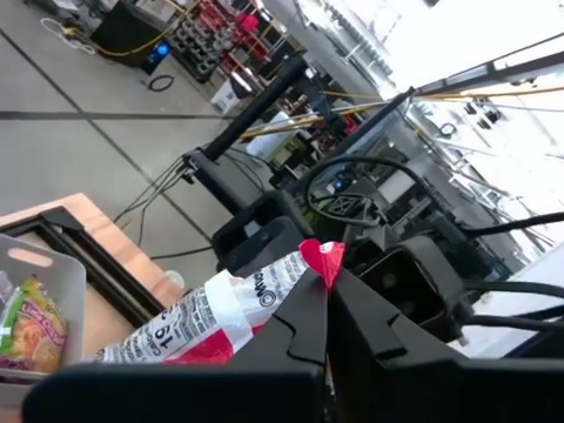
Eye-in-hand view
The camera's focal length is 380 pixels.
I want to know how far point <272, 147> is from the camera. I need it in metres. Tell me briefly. 1.43 meters, roughly.
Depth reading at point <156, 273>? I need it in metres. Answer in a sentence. Point <156, 273> sits about 0.82 meters away.
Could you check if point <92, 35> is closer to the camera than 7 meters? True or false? True
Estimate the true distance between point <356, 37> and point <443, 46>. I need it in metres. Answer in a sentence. It comes to 1.01 meters.
